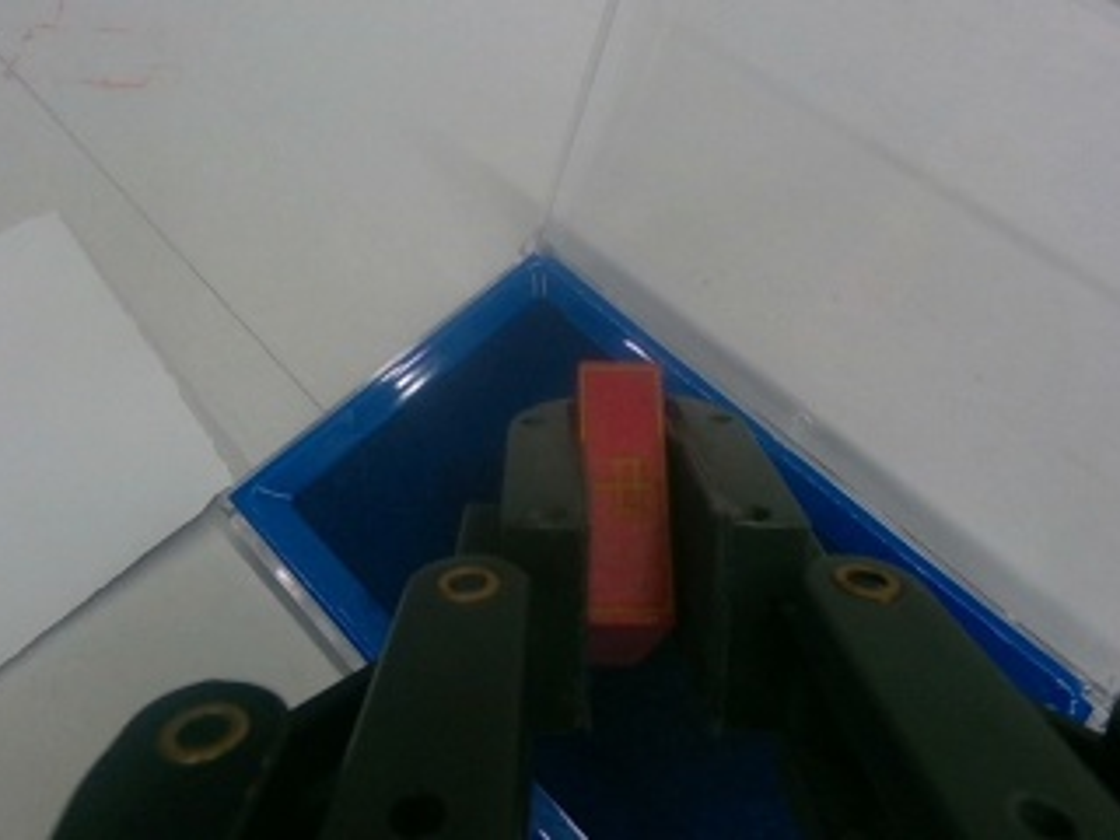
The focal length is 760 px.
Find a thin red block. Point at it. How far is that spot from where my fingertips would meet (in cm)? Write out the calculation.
Where the fingertips would meet: pixel (611, 463), depth ~ 11.2 cm
Thin red block: pixel (624, 509), depth ~ 9.3 cm
Forward = object depth - fingertip depth = 9.3 - 11.2 = -1.9 cm
Right of the fingertips ~ 0.0 cm
Down from the fingertips ~ 0.4 cm
Distance = sqrt(forward**2 + right**2 + down**2) = sqrt((-1.9)**2 + 0.0**2 + 0.4**2) = 1.9 cm
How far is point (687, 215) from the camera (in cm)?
19.2
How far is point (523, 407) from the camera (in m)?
0.152
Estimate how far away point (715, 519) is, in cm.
7.7
